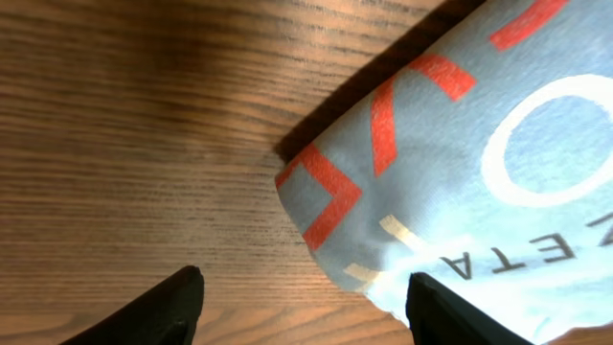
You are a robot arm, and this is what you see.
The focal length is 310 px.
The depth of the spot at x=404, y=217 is 0.103 m.
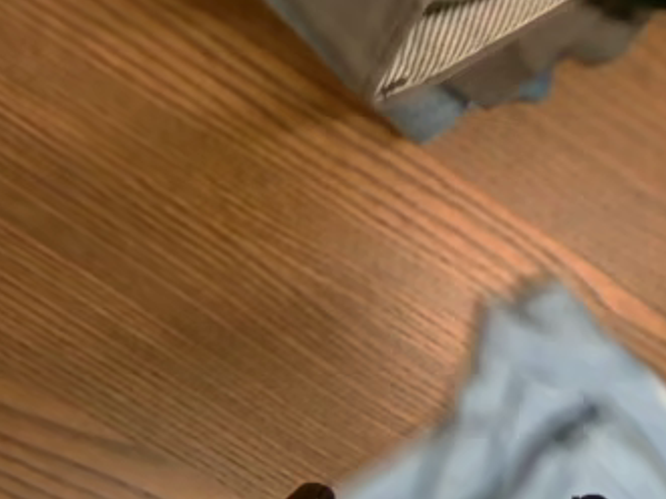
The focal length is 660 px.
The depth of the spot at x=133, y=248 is 0.277 m.
